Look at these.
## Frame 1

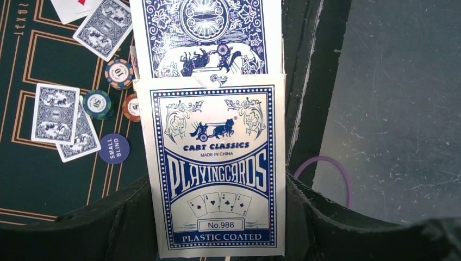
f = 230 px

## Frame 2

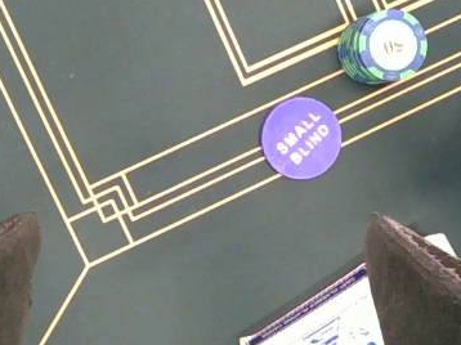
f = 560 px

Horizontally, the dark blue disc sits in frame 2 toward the right.
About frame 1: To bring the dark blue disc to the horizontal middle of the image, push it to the right.
